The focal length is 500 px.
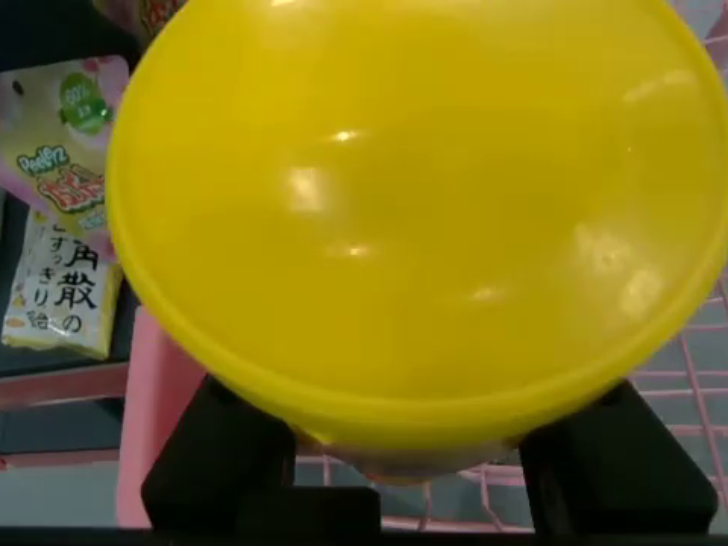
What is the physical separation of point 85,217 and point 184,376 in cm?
25.0

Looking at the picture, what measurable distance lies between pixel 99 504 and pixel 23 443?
0.683ft

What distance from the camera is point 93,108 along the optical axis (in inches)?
10.88

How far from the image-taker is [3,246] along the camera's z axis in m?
0.540

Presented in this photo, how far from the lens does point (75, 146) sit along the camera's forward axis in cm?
29.8

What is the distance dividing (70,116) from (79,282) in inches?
8.45

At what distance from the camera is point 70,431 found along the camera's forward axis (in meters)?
0.942

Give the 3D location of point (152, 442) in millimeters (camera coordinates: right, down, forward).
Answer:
(-67, 53, 156)

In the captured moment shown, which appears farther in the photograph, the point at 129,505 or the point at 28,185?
the point at 28,185

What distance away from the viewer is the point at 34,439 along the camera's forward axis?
96.4 centimetres

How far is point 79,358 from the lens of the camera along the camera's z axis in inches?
17.72

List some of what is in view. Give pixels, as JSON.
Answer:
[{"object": "yellow lid", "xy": [422, 213]}]

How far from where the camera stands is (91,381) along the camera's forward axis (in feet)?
1.519

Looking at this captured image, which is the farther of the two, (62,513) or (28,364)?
(62,513)

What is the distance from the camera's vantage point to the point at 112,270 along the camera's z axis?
0.454 meters

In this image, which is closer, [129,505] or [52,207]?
[129,505]

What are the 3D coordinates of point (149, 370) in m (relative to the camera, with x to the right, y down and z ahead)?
(-0.070, 0.032, 0.162)
